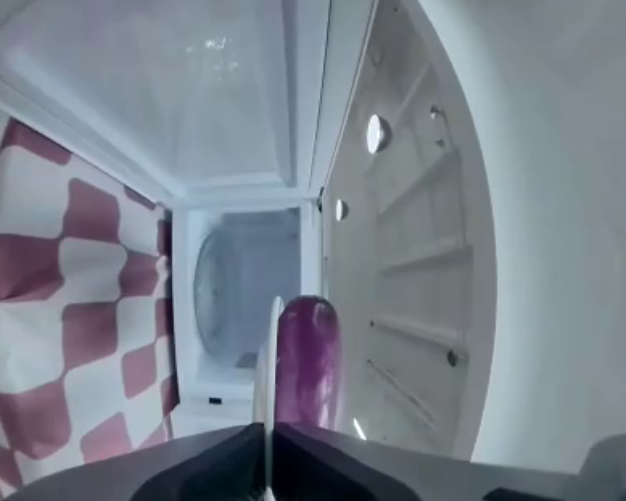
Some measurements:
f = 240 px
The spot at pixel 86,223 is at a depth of 0.19 m.
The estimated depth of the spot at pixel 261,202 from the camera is 0.39 m.
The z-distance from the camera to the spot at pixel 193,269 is 0.38 m.
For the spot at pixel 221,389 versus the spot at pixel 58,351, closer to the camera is the spot at pixel 58,351.
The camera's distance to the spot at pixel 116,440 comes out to 0.17 m.
